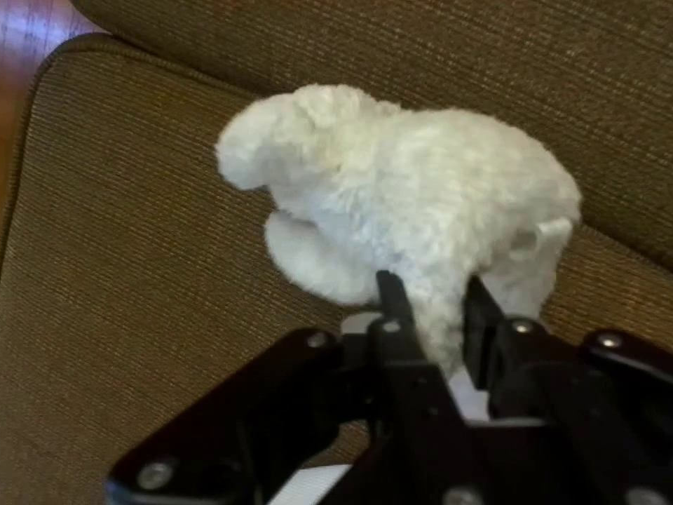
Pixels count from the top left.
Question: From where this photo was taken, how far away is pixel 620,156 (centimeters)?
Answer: 26.8cm

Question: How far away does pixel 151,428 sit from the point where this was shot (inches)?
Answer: 15.1in

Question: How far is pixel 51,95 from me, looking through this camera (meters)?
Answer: 0.367m

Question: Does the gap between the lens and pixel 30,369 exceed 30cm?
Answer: yes

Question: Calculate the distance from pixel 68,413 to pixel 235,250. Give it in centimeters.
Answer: 21.2cm

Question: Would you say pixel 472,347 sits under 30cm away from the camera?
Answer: yes

